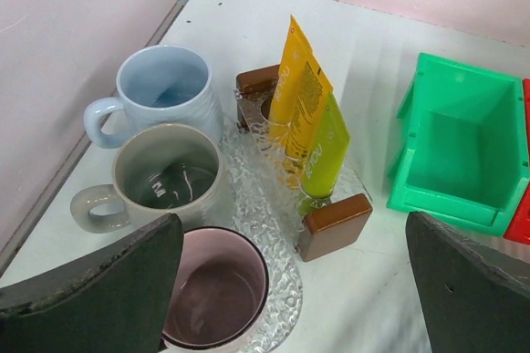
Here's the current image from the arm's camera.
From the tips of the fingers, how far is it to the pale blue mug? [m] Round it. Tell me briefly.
It measures 0.36 m.
